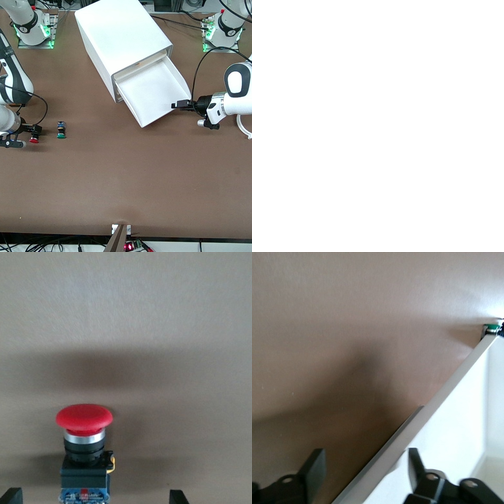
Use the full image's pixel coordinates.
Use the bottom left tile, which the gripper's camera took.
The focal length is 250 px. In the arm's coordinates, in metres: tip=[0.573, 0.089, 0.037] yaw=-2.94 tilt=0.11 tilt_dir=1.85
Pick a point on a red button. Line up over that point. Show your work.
Red button: pixel (85, 443)
Going straight down, the gripper lands at: (99, 482)
Offset right in the image: about -0.008 m
Offset up in the image: about 0.030 m
Image right, in the arm's axes = (cos(yaw), sin(yaw)) = (cos(-2.94), sin(-2.94)) = (-0.980, -0.200)
Image up, in the arm's axes = (-sin(yaw), cos(yaw)) = (0.200, -0.980)
Move = offset right * image right + offset up * image up = -0.008 * (-0.980, -0.200) + 0.030 * (0.200, -0.980) = (0.014, -0.028) m
Target = tip + move = (0.573, 0.089) + (0.014, -0.028) = (0.587, 0.061) m
Distance to move = sqrt(0.014^2 + (-0.028)^2) = 0.031 m
Lined up to begin with (within 0.02 m)? 0.031 >= 0.02, so no
